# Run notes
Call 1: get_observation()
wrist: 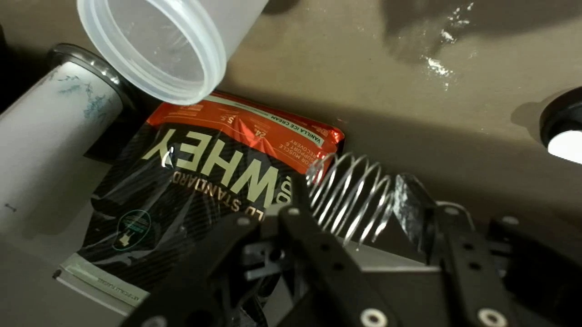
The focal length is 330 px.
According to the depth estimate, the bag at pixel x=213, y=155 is 17.1 in from the camera.
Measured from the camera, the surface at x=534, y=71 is 12.4 in away.
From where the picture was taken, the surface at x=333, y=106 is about 18.0 in away.
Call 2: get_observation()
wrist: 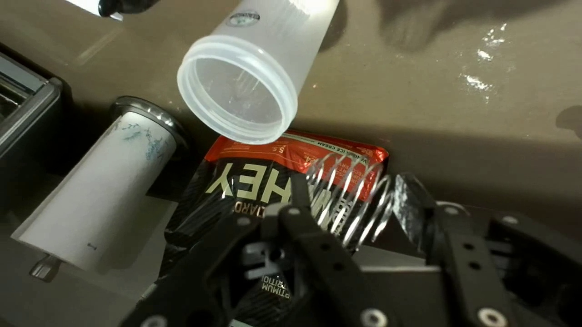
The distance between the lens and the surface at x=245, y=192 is 18.5 in.
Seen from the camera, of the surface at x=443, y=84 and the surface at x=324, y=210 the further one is the surface at x=324, y=210.
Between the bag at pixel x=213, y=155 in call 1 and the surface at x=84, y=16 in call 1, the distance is 9.6 in.
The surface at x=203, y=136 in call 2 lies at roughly 26.8 in from the camera.
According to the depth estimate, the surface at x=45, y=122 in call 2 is 27.7 in from the camera.
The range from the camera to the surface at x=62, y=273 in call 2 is 27.1 in.
